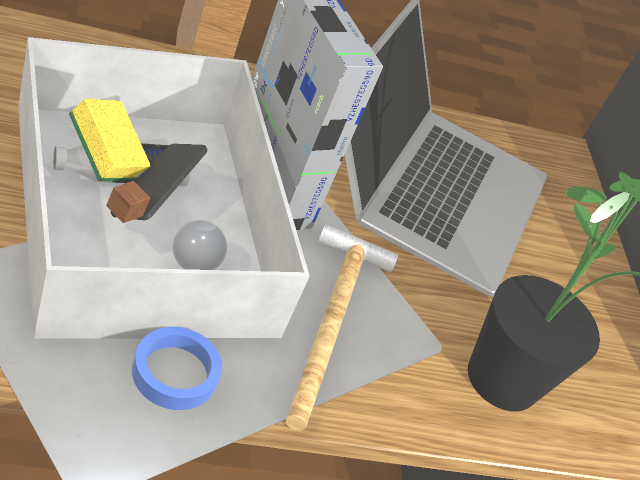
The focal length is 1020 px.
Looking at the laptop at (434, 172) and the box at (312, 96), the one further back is the laptop.
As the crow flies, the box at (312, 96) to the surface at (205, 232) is 0.2m.
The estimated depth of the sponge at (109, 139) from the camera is 1.3m.
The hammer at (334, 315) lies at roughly 1.3m from the camera.
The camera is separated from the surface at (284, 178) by 1.4m.
